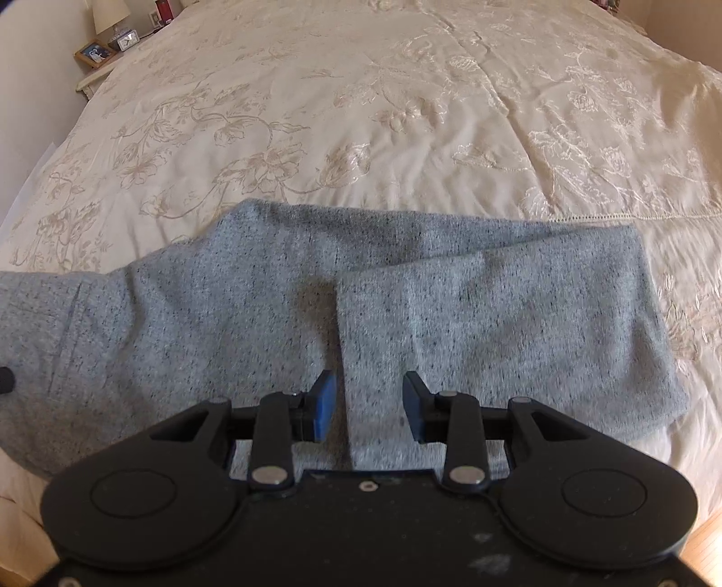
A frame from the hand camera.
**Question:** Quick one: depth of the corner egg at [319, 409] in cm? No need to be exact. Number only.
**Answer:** not in this picture

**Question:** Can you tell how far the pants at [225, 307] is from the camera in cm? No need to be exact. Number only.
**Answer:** 25

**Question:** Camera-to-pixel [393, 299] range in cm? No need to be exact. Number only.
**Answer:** 23

